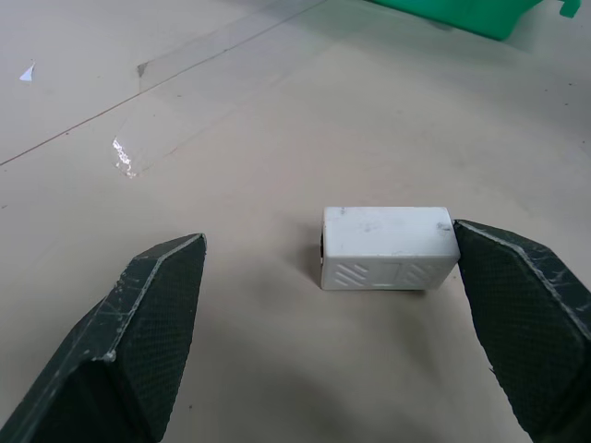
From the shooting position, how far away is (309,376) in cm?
9.2

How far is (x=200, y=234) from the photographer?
101mm

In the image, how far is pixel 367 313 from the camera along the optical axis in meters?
0.104

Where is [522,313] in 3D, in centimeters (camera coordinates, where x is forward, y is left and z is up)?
(6.9, -4.3, -1.7)

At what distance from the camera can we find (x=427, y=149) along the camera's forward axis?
0.151m

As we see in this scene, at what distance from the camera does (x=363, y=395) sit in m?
0.089

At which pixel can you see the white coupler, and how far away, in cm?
[389,248], 9.4 cm

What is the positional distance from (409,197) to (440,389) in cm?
6.7

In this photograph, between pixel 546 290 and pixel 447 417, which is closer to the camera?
pixel 546 290

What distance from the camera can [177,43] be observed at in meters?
0.204

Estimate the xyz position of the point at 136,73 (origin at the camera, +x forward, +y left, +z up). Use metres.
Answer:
(0.182, 0.080, 0.076)

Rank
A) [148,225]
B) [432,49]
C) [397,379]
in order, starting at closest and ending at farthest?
1. [397,379]
2. [148,225]
3. [432,49]

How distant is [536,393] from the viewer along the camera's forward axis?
0.065 metres

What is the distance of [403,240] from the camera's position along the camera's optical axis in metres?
0.095

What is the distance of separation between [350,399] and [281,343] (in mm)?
22

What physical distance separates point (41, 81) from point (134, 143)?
0.241 feet

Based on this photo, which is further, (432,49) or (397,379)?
(432,49)
